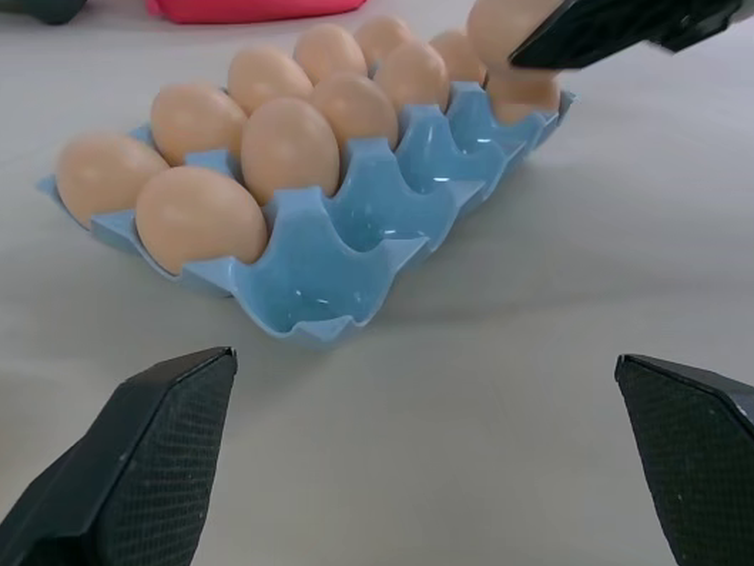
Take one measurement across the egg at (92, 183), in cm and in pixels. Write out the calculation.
True span ≈ 3.6 cm
Endpoints: (67, 208), (136, 140)
Span in the image = √((136 − 67)² + (208 − 140)²) = 97 px
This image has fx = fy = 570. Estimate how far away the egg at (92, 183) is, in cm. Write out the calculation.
Depth = focal length × true span ÷ span in the image = 570 × 3.6 ÷ 97 = 21.2 cm
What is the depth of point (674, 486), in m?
0.083
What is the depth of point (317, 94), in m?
0.238
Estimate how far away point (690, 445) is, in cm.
7.8
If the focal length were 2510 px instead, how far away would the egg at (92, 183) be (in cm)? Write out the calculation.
Depth = focal length × true span ÷ span in the image = 2510 × 3.6 ÷ 97 = 93.2 cm
